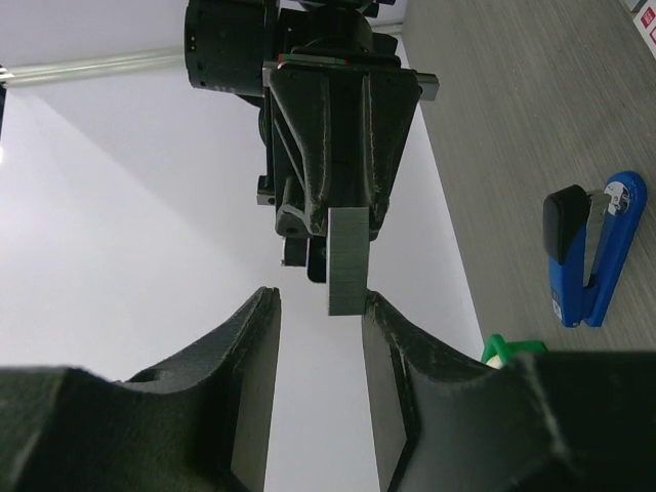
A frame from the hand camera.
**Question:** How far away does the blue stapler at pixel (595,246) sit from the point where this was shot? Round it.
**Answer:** 0.34 m

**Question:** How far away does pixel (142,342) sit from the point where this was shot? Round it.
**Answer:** 0.71 m

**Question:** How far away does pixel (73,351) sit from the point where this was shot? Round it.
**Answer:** 0.71 m

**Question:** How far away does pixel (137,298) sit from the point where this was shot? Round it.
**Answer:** 0.74 m

